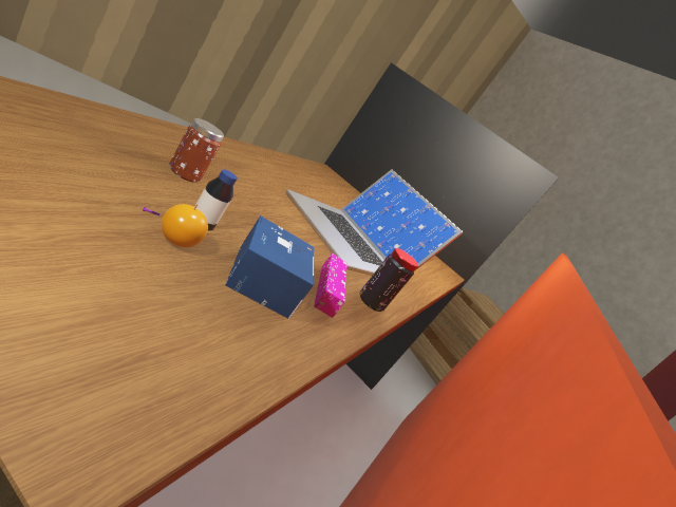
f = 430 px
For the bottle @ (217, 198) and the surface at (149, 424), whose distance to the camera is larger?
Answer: The bottle @ (217, 198)
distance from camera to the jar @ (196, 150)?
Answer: 0.875 metres
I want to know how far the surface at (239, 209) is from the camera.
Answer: 0.949 metres
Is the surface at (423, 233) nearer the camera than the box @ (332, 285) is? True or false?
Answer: False
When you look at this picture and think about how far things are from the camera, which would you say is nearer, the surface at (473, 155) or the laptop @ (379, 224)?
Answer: The laptop @ (379, 224)
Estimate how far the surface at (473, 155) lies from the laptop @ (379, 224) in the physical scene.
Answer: 0.615 metres
